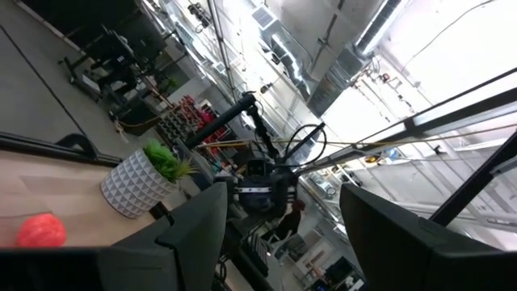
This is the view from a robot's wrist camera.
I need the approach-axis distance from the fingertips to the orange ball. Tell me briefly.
Estimated 6.9 in.
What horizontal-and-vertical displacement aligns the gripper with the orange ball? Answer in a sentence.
Shift it 11.3 in left and 6.2 in down.
